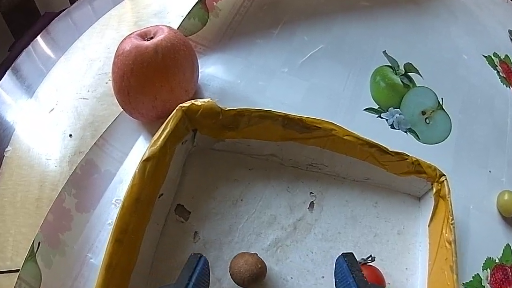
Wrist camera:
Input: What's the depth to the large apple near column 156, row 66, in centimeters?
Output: Approx. 17 cm.
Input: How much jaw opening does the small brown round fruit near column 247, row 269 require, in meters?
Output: Approx. 0.02 m.
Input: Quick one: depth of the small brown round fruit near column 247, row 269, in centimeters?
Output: Approx. 15 cm.
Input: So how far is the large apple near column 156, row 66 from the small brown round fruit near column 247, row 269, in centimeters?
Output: Approx. 14 cm.
